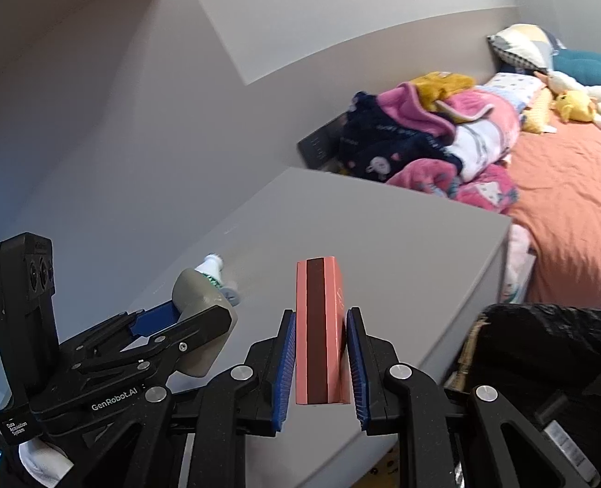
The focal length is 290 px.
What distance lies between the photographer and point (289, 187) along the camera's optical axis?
0.58 m

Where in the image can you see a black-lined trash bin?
(572,376)

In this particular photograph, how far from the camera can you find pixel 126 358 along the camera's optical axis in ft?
0.41

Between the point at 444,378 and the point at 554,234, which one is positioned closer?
the point at 444,378

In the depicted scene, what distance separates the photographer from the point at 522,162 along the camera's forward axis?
0.68 metres

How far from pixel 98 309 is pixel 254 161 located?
0.48m

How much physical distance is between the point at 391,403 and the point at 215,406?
0.05 m

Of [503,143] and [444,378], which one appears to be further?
[503,143]

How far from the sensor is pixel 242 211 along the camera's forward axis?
0.59 meters

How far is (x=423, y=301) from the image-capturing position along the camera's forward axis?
259mm

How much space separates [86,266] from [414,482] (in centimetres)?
62.0

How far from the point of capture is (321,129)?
661 millimetres

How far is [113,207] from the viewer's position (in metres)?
0.46

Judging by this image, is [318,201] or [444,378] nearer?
[444,378]

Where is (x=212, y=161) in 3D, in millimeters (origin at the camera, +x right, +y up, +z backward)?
(-182, 168, -552)

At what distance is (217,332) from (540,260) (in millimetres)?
722

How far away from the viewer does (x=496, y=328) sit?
11.62 inches

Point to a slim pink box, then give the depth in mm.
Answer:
[319,330], 110 mm

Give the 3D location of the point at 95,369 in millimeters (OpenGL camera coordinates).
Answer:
(-115, -67, -116)
